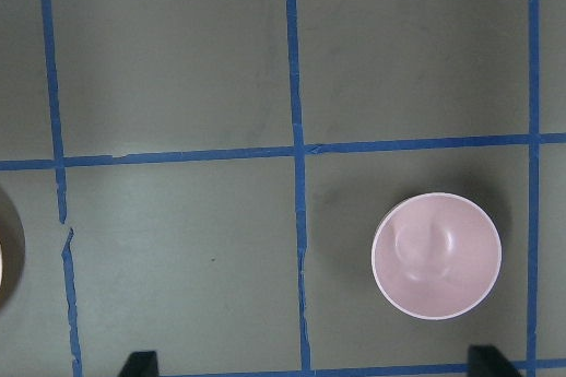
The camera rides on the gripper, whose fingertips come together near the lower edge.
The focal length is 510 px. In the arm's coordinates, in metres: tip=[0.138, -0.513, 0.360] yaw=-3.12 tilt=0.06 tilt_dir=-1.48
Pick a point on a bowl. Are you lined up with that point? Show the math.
Bowl: at (436, 247)
Where the gripper would land: (288, 218)
Gap right in the image ≈ 0.152 m
Gap up in the image ≈ -0.032 m
Image right, in the arm's axes = (cos(yaw), sin(yaw)) = (cos(-3.12), sin(-3.12)) = (-1.000, -0.022)
Image up, in the arm's axes = (-sin(yaw), cos(yaw)) = (0.022, -1.000)
Move = gap right * image right + gap up * image up = 0.152 * (-1.000, -0.022) + (-0.032) * (0.022, -1.000) = (-0.153, 0.029) m
Target = tip + move = (0.138, -0.513) + (-0.153, 0.029) = (-0.015, -0.484) m
Length of the move = sqrt((-0.153)^2 + 0.029^2) = 0.156 m
Lined up (within 0.02 m)? 0.156 >= 0.02, so no
